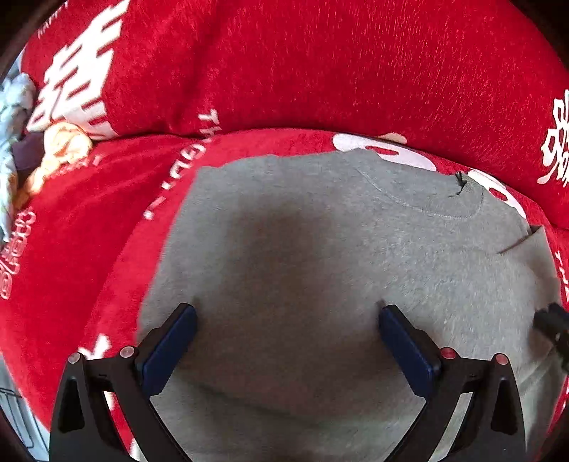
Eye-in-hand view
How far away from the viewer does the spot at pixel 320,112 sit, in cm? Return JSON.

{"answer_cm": 22.6}

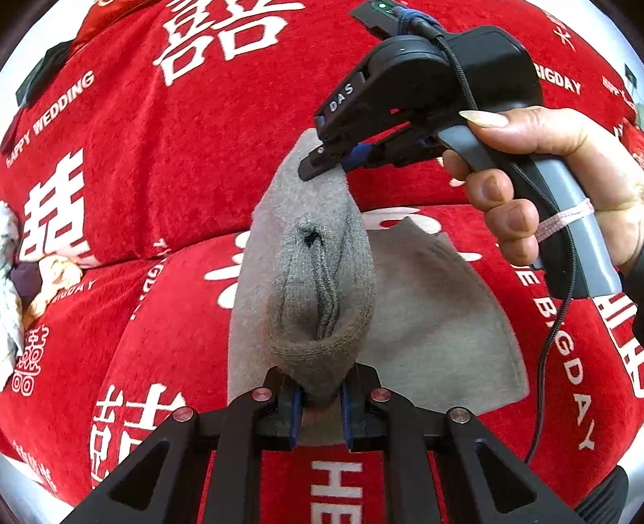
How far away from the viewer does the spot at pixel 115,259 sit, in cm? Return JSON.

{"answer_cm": 42.2}

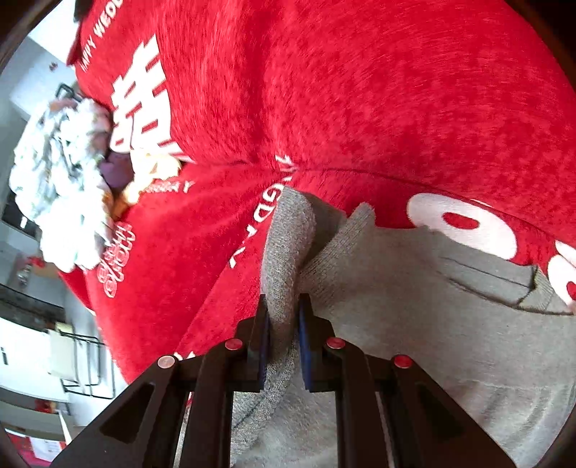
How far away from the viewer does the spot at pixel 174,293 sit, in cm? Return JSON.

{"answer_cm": 30.4}

